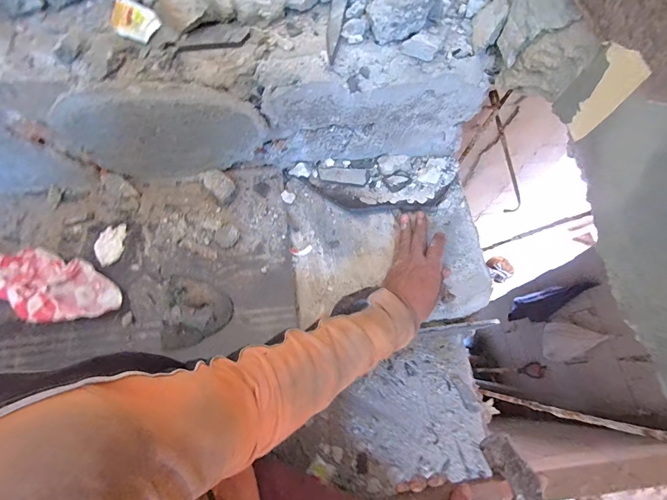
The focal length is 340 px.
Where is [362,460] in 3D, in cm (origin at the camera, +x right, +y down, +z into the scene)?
(4.7, 34.0, 53.8)

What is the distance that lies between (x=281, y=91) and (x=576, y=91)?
302 mm

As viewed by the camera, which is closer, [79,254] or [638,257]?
[638,257]

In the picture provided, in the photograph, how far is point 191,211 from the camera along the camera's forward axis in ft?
1.678

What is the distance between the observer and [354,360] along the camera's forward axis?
0.381m

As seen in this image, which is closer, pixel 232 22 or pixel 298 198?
pixel 232 22

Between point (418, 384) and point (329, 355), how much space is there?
0.981 ft

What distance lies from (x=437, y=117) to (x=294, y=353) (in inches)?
14.51

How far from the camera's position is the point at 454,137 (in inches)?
20.56

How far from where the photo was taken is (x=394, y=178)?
0.525m

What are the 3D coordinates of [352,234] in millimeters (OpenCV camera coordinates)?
(29, -23, 516)

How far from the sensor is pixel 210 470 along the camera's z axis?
0.752ft

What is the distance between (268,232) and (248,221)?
3.6cm

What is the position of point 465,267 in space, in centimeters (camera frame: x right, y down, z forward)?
(19.7, 2.7, 50.0)

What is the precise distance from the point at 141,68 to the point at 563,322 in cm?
241.2

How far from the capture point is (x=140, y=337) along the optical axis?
437 mm

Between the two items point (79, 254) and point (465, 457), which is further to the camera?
point (465, 457)

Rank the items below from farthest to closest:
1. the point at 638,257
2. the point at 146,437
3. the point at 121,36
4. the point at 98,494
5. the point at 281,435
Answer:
the point at 121,36 → the point at 281,435 → the point at 638,257 → the point at 146,437 → the point at 98,494

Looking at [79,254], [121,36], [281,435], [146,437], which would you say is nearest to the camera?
[146,437]

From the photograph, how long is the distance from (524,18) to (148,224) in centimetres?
54.1

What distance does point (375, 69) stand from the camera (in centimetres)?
41.1

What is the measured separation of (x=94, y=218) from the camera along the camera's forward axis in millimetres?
501

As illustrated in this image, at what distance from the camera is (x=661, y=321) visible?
0.245 m
